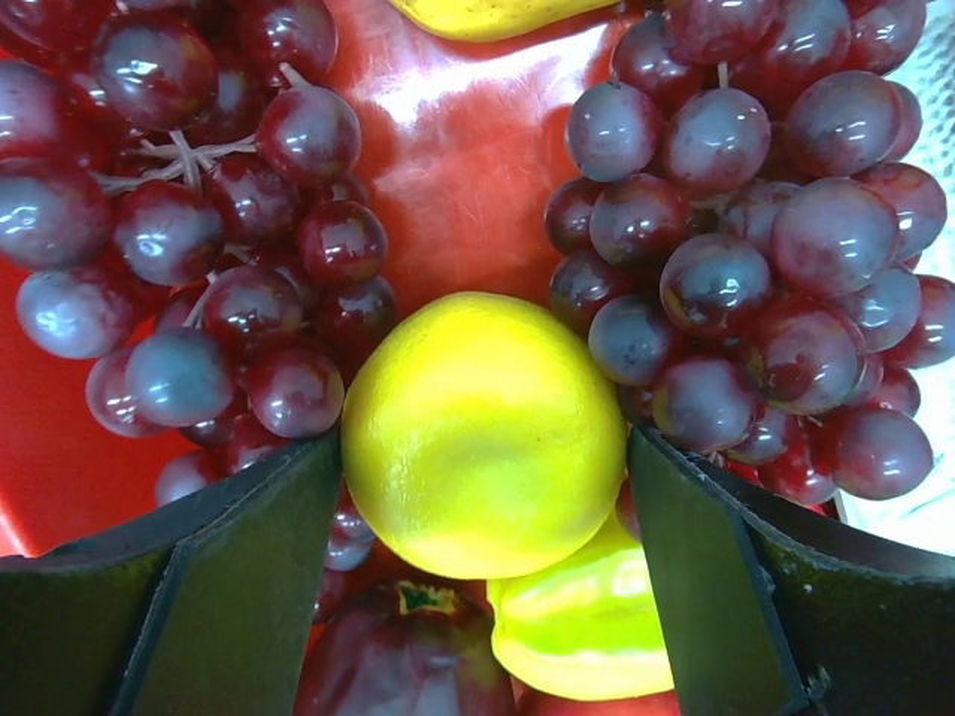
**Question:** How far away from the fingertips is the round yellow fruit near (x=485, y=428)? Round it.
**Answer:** 2 centimetres.

